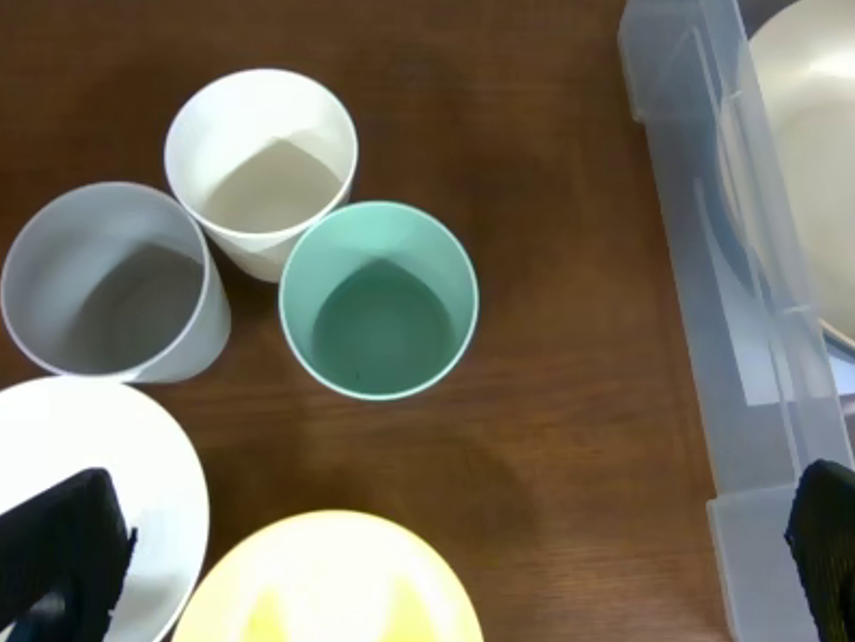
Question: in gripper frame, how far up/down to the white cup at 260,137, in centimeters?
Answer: down: 2.3 cm

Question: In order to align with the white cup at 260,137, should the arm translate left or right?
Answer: left

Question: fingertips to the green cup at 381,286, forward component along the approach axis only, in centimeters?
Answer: 23.1 cm

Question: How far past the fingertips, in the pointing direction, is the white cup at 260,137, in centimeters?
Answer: 25.1 cm

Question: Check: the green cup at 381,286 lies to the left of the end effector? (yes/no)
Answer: yes

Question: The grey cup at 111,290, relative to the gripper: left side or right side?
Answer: left

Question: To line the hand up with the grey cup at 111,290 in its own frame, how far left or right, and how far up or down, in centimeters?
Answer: left: 16.4 cm, down: 8.4 cm

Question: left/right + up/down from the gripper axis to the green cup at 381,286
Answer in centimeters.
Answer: left: 4.1 cm, down: 9.2 cm

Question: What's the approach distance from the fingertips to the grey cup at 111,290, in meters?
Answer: 0.212 m

